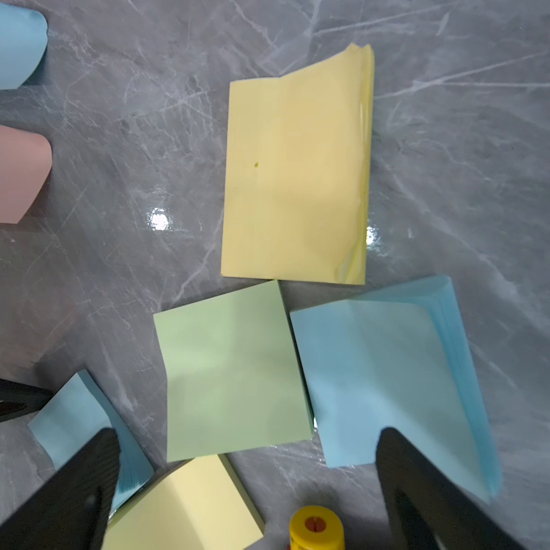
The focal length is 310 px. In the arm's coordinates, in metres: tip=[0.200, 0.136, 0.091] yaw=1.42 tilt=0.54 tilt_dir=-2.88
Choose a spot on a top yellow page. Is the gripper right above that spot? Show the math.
Top yellow page: pixel (299, 123)
Going straight down, the gripper lands at: (280, 376)
Offset right in the picture ≈ 0.009 m
Offset up in the picture ≈ 0.122 m
Picture right, in the arm's axes = (cos(yaw), sin(yaw)) = (cos(1.42), sin(1.42)) = (0.150, 0.989)
Picture up, in the arm's axes = (-sin(yaw), cos(yaw)) = (-0.989, 0.150)
Move = offset right × picture right + offset up × picture up = 0.009 × (0.150, 0.989) + 0.122 × (-0.989, 0.150) = (-0.119, 0.027) m
Target = tip + move = (0.200, 0.136) + (-0.119, 0.027) = (0.081, 0.163) m
Distance to move = √((-0.119)² + 0.027²) = 0.122 m
Lined up (within 0.02 m)? 0.122 ≥ 0.02, so no
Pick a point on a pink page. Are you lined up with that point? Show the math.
Pink page: pixel (8, 163)
Going straight down, the gripper lands at: (280, 376)
Offset right in the picture ≈ -0.192 m
Offset up in the picture ≈ 0.120 m
Picture right, in the arm's axes = (cos(yaw), sin(yaw)) = (cos(1.42), sin(1.42)) = (0.150, 0.989)
Picture up, in the arm's axes = (-sin(yaw), cos(yaw)) = (-0.989, 0.150)
Move = offset right × picture right + offset up × picture up = -0.192 × (0.150, 0.989) + 0.120 × (-0.989, 0.150) = (-0.147, -0.172) m
Target = tip + move = (0.200, 0.136) + (-0.147, -0.172) = (0.053, -0.036) m
Distance to move = √((-0.147)² + (-0.172)²) = 0.226 m
Lined up (within 0.02 m)? 0.226 ≥ 0.02, so no
